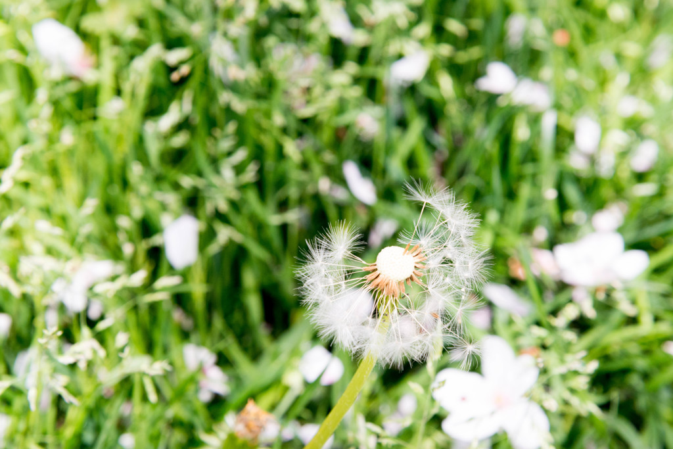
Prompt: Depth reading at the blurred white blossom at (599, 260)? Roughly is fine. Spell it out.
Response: Twenty-six centimetres

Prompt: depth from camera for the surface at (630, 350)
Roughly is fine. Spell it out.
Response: Twenty-six centimetres

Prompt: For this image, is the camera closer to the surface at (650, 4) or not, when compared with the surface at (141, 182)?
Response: No

